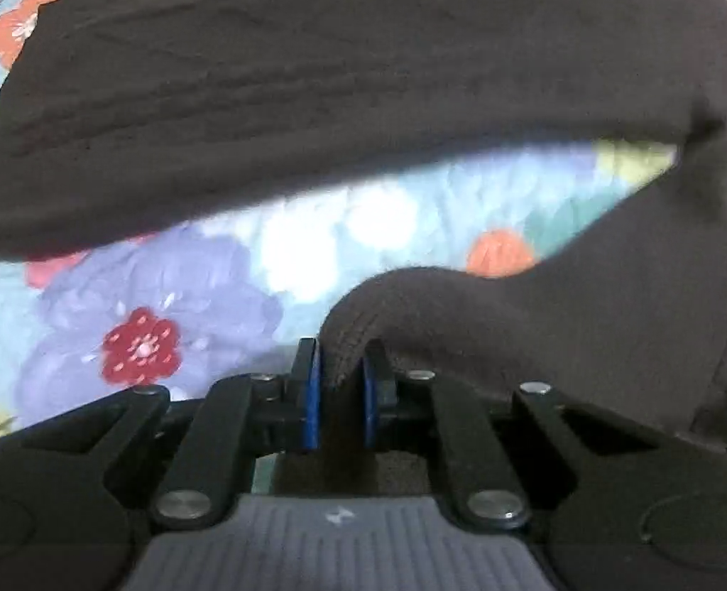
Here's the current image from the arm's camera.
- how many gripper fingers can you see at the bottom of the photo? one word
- two
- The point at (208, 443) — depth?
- approximately 3.1 inches
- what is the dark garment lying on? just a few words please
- a colorful floral quilt
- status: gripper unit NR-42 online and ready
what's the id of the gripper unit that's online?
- the gripper unit's id is NR-42.
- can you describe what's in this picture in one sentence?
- a black robot gripper is holding part of a dark piece of clothing that's spread over a light blue bedcover with colorful flowers.
